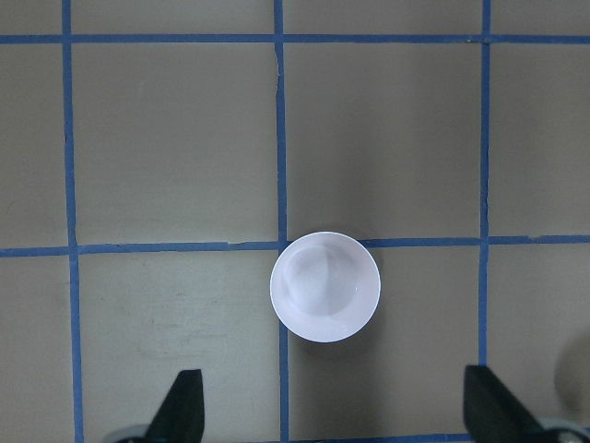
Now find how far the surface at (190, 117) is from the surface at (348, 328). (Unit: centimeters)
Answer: 29.6 centimeters
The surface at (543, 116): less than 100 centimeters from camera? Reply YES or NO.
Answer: YES
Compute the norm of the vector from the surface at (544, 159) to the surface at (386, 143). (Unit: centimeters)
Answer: 19.1 centimeters
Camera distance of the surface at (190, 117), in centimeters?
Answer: 48.9 centimeters
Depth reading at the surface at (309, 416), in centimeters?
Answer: 50.7 centimeters
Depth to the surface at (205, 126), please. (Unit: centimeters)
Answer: 49.0 centimeters
